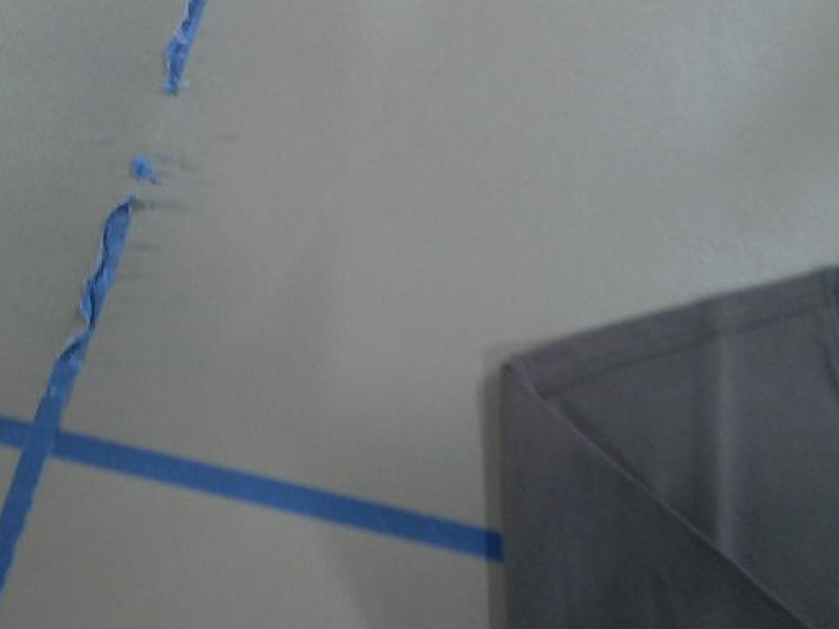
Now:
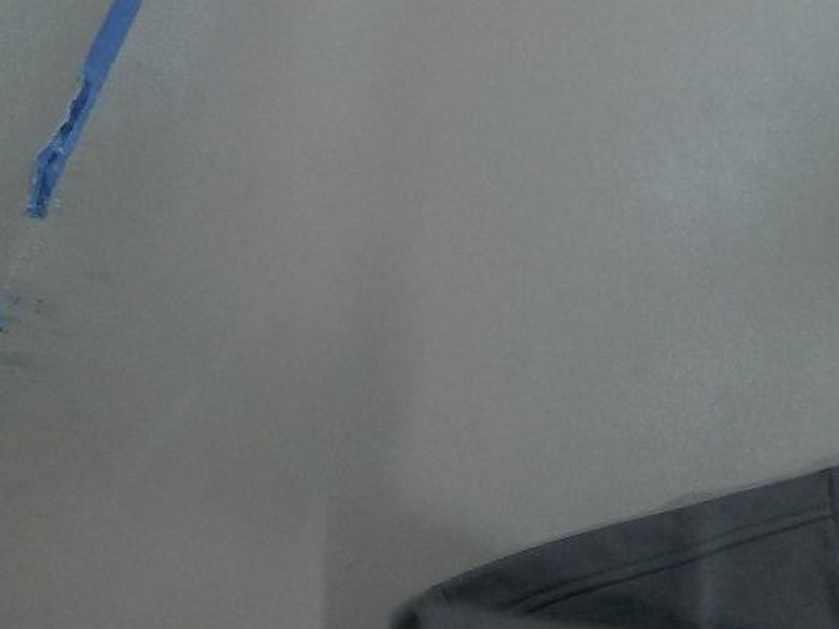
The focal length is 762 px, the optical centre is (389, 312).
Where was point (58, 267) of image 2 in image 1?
[193, 133]
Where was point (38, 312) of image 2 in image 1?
[182, 168]
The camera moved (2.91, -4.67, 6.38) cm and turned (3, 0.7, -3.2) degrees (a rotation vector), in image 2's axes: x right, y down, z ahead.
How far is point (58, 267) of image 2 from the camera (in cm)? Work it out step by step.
Match in image 1: (193, 133)
Lens distortion: small
Without the rotation = (193, 133) rotated by (-3, -0.7, 3.2) degrees = (194, 163)
Shift in x = 194 - 58 = 136 px
Pixels from centre = 194 - 389 = -195 px
Depth = (focal length · move right - pixels from centre · move ahead) / shift = (762 · 2.91 - (-195) · 6.38) / 136 = (2217.42 - (-1244.1)) / 136 = 3461.52 / 136 = 25.5 cm
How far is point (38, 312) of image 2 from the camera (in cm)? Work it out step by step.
Match in image 1: (182, 168)
Lens distortion: small
Without the rotation = (182, 168) rotated by (-3, -0.7, 3.2) degrees = (181, 197)
Shift in x = 181 - 38 = 143 px
Pixels from centre = 181 - 389 = -208 px
Depth = (focal length · move right - pixels from centre · move ahead) / shift = (762 · 2.91 - (-208) · 6.38) / 143 = (2217.42 - (-1327.04)) / 143 = 3544.46 / 143 = 24.8 cm
